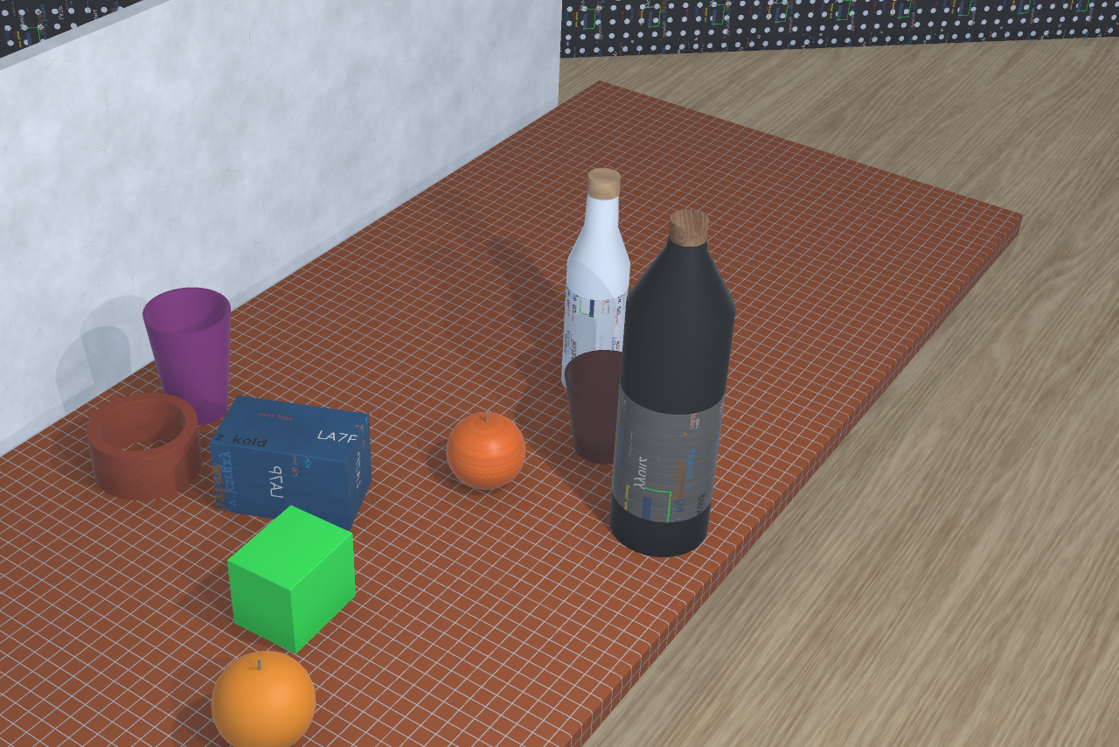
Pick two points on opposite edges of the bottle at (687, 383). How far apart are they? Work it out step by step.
Actual size ≈ 8.5 cm
Opposite edges: (620, 378), (725, 387)
Apparent size = √((725 − 620)² + (387 − 378)²) = 105 px
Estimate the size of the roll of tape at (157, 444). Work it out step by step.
Actual size ≈ 9.4 cm
Opposite edges: (90, 454), (199, 438)
Apparent size = √((199 − 90)² + (454 − 438)²) = 110 px
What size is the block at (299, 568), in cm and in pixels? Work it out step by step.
Actual size ≈ 11.2 cm
Opposite edges: (241, 626), (341, 528)
Apparent size = √((341 − 241)² + (626 − 528)²) = 140 px
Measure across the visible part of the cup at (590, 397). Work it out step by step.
Actual size ≈ 10.1 cm
Opposite edges: (586, 459), (594, 351)
Apparent size = √((594 − 586)² + (459 − 351)²) = 108 px
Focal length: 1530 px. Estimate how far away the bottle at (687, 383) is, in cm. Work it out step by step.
Distance = focal length × actual size / apparent size = 1530 × 8.5 / 105 = 123.9 cm
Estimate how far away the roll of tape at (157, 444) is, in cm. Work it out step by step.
Distance = focal length × actual size / apparent size = 1530 × 9.4 / 110 = 130.7 cm
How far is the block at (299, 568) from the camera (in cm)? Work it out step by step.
Distance = focal length × actual size / apparent size = 1530 × 11.2 / 140 = 122.4 cm
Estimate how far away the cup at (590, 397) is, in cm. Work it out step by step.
Distance = focal length × actual size / apparent size = 1530 × 10.1 / 108 = 143.1 cm
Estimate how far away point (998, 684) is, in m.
2.067
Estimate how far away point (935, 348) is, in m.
2.718
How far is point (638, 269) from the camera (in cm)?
170.6
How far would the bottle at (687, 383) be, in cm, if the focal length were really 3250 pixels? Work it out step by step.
Distance = focal length × actual size / apparent size = 3250 × 8.5 / 105 = 263.1 cm
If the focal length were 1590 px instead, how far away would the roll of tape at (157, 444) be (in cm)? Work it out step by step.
Distance = focal length × actual size / apparent size = 1590 × 9.4 / 110 = 135.9 cm
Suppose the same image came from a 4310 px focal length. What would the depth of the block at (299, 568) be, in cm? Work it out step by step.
Distance = focal length × actual size / apparent size = 4310 × 11.2 / 140 = 344.8 cm
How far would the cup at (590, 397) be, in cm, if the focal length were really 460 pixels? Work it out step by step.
Distance = focal length × actual size / apparent size = 460 × 10.1 / 108 = 43.0 cm
